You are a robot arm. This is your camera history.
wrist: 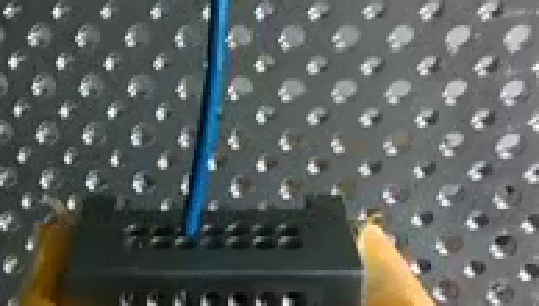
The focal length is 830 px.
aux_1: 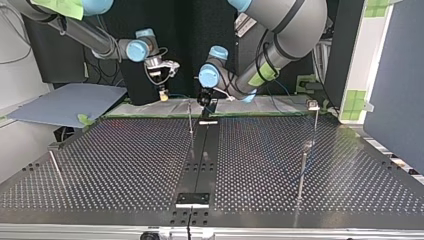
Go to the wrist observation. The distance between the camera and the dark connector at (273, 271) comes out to 116 millimetres.
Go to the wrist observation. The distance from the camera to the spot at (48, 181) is 343 millimetres.
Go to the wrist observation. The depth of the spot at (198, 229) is 125 millimetres.
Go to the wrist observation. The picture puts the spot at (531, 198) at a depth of 325 millimetres.
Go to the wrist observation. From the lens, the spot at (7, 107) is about 334 millimetres away.
